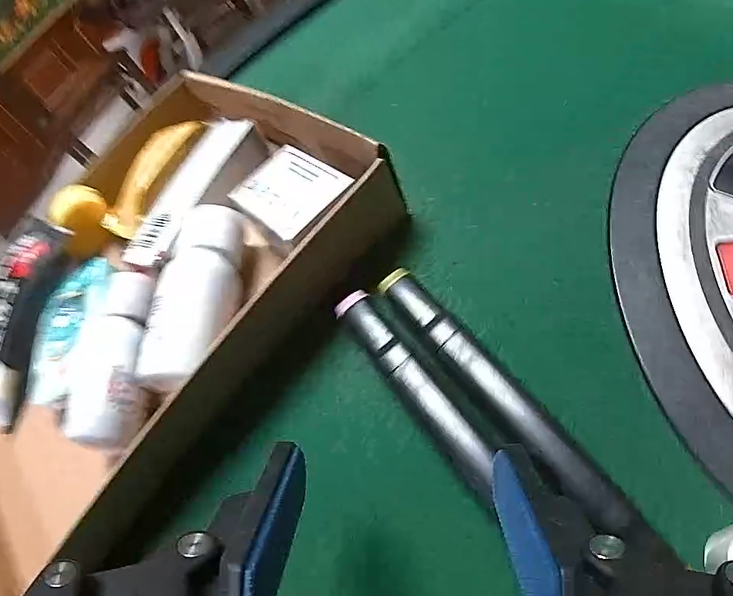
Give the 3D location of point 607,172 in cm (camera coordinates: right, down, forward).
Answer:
(10.1, -5.5, 17.8)

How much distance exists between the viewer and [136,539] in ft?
0.572

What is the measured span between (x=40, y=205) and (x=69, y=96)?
105.6 cm

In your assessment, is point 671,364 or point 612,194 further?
point 612,194

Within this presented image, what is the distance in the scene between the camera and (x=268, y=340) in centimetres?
18.0

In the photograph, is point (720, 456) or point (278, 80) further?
point (278, 80)

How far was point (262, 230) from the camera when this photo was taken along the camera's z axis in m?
0.193

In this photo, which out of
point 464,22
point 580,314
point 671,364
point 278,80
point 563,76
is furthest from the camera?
point 278,80

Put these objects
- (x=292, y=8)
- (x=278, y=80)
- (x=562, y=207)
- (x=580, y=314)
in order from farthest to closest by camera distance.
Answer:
(x=292, y=8) > (x=278, y=80) > (x=562, y=207) > (x=580, y=314)

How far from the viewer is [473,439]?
13.7 centimetres

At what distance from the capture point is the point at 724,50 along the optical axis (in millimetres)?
189

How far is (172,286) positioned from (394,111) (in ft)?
0.480

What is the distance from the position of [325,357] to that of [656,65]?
0.229 meters

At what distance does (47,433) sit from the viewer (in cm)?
22.3

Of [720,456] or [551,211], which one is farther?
[551,211]

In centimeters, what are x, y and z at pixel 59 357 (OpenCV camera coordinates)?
(-16.3, 2.8, 21.2)

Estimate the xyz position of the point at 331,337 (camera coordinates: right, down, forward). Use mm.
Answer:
(-14, 16, 187)

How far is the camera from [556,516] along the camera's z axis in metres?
0.079

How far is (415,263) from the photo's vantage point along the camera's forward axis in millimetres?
190

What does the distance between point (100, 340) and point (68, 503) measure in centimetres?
9.5

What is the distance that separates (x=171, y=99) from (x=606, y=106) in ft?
0.877

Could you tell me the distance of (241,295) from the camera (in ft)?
0.651

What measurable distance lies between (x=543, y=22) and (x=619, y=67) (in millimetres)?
66
